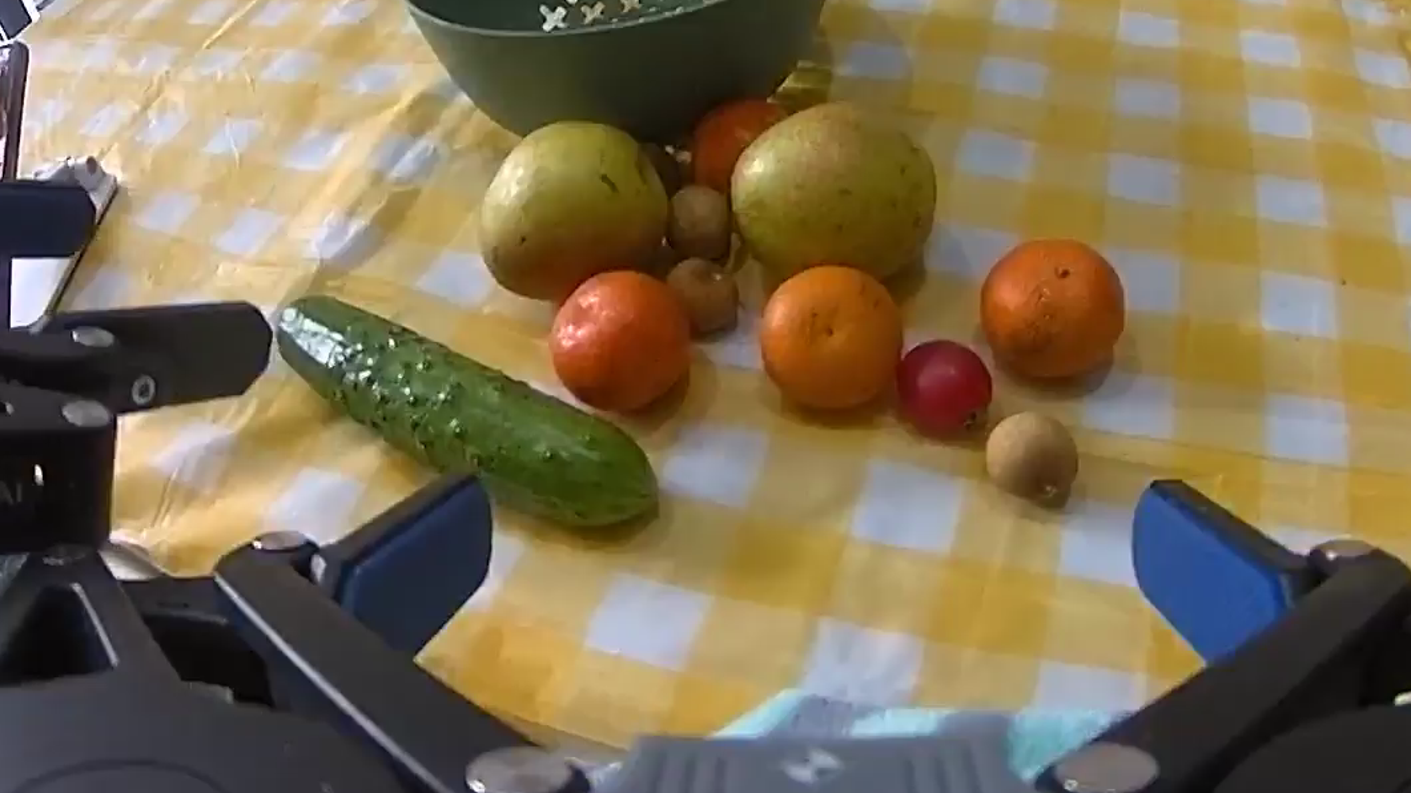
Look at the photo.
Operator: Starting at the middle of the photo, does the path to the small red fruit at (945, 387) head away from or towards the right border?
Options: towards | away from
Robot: towards
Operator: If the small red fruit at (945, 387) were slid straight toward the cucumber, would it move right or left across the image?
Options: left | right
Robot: left
